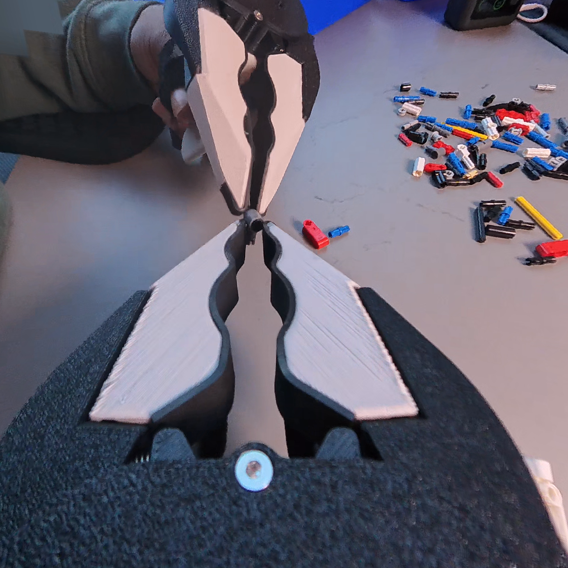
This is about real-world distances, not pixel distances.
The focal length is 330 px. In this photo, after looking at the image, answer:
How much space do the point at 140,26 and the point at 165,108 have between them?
3.80 inches

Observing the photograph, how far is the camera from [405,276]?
218mm

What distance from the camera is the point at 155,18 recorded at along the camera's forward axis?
217 mm

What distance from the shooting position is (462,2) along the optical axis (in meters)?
0.385

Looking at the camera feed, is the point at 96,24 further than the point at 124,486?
Yes

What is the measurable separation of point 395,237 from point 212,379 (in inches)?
7.69

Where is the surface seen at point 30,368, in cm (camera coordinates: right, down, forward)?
(-14.6, 4.9, 18.3)

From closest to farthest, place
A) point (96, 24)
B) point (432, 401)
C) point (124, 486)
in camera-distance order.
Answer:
point (124, 486) < point (432, 401) < point (96, 24)

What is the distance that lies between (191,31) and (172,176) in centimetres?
14.0

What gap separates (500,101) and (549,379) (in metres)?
0.273

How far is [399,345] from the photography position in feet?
0.270

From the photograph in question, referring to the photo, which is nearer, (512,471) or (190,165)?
(512,471)

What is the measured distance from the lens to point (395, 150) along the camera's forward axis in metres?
0.285

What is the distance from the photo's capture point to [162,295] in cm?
9.1

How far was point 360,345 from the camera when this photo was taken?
8.2cm

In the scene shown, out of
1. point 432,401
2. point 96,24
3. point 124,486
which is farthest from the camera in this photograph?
point 96,24

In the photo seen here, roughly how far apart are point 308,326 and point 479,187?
0.242 meters

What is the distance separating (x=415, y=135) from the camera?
285 mm

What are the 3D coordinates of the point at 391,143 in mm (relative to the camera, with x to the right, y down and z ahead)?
(94, -125, 290)

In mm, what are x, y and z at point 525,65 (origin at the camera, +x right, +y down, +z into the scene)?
(257, -235, 358)

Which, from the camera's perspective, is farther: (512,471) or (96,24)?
(96,24)

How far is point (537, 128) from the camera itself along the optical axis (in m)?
0.290

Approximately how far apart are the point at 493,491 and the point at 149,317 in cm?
7.7
